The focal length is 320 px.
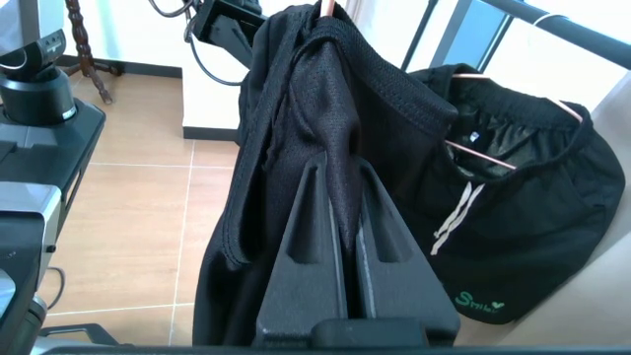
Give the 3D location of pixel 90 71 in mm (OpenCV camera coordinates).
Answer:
(-1267, -603, 1749)

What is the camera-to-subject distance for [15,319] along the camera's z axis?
1.077 feet

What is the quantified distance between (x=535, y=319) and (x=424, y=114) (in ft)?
2.252

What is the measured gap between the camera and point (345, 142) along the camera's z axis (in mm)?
118

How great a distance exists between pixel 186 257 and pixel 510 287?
103.5 cm

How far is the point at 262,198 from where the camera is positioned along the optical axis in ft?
0.457

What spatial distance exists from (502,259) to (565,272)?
3.74 inches

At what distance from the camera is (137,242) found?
1180 mm

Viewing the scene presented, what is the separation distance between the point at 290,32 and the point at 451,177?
0.436m

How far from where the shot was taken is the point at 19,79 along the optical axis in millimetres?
420

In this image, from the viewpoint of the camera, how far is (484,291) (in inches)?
24.42

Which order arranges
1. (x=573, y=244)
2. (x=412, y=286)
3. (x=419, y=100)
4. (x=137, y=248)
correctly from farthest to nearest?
(x=137, y=248) > (x=573, y=244) > (x=419, y=100) > (x=412, y=286)

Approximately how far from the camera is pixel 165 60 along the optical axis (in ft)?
6.749

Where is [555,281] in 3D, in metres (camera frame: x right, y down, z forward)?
(0.419, 0.180, 0.551)

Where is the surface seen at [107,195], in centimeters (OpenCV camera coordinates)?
(-87.5, 7.1, 131.7)

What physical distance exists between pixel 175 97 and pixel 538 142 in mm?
2037

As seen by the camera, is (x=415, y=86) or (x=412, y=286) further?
(x=415, y=86)

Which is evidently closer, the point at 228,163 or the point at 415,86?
the point at 415,86

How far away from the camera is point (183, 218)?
1315 mm

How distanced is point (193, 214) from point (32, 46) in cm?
100.6

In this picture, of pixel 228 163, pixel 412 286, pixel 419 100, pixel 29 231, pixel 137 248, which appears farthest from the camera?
pixel 228 163

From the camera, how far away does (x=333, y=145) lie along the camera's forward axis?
0.386ft

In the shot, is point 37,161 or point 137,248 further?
point 137,248
